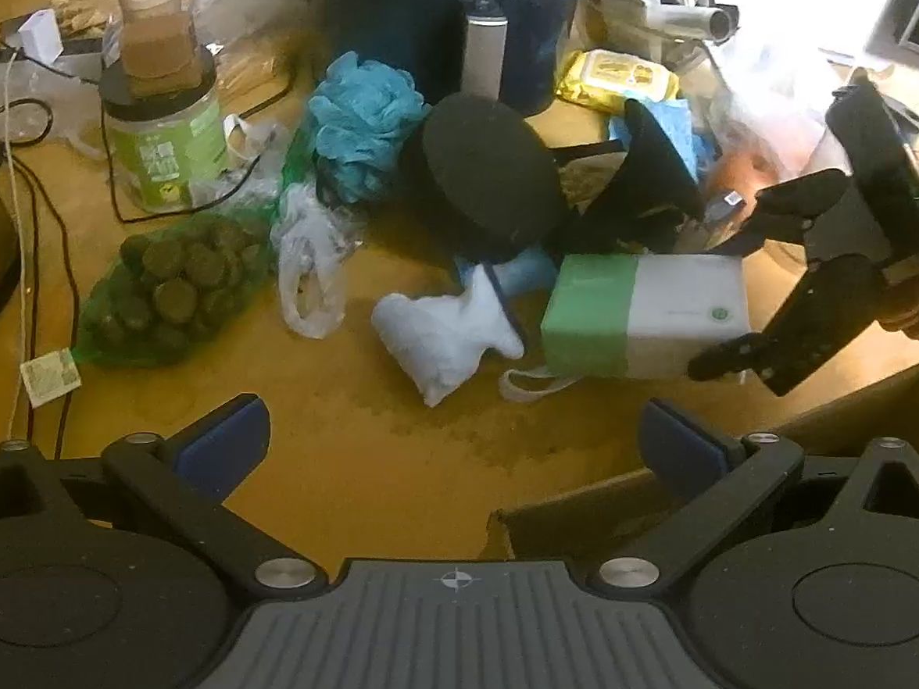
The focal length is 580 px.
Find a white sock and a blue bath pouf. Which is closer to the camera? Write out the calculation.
White sock: pixel (445, 332), depth ≈ 34.7 cm
Blue bath pouf: pixel (362, 123), depth ≈ 40.4 cm
Compare the depths: 34.7 < 40.4
Closer to the camera: white sock
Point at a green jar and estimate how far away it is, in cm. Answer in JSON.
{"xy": [162, 130], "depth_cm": 37.4}
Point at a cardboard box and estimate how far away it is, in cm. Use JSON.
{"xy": [906, 412], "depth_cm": 23.8}
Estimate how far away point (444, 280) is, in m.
0.43
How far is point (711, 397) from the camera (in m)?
0.39
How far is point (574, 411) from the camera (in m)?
0.37
